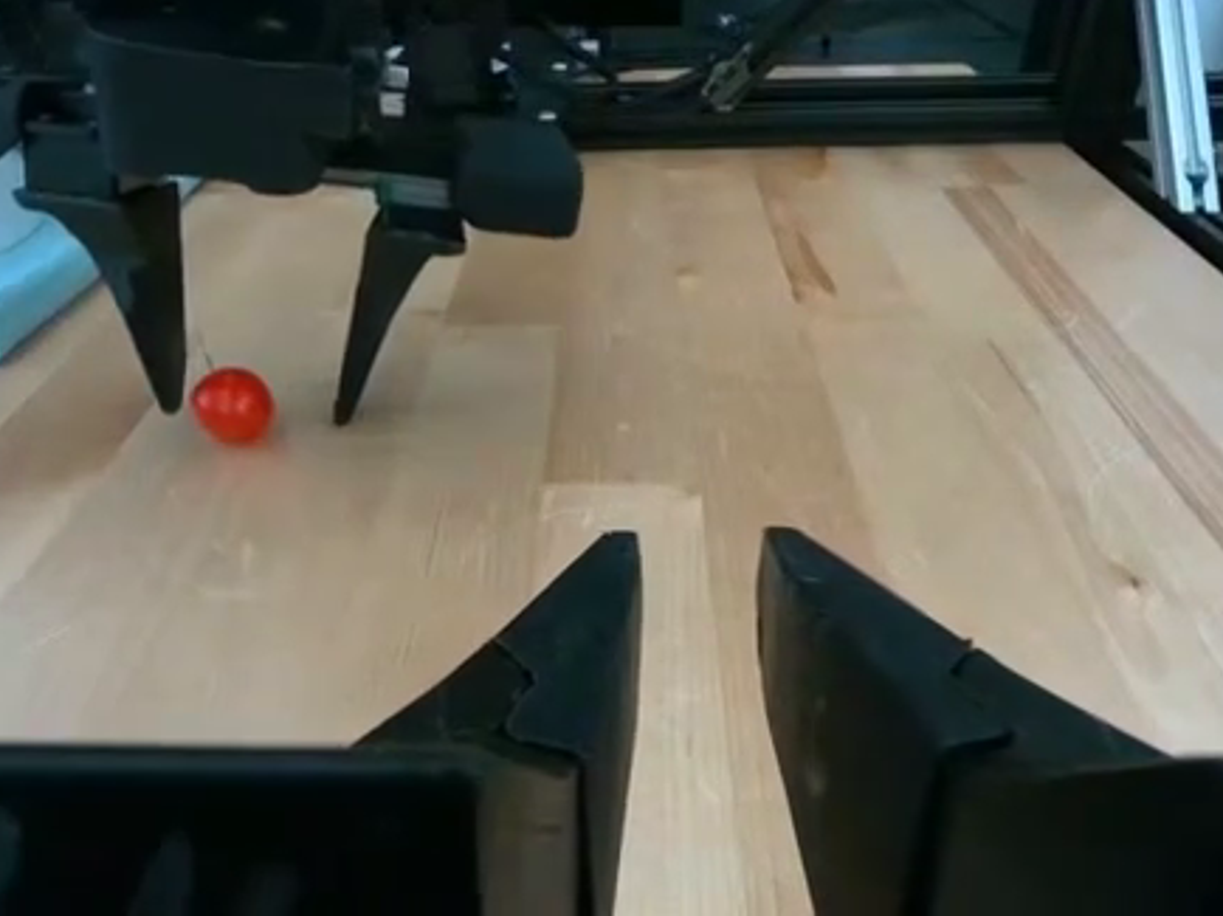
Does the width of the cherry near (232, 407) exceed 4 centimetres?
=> No.
